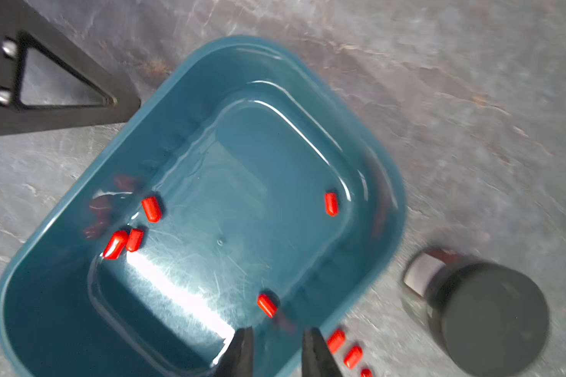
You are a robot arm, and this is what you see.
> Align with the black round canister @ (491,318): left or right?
right
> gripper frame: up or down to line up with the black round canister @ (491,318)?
down
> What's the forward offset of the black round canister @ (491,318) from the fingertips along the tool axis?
approximately 5.2cm
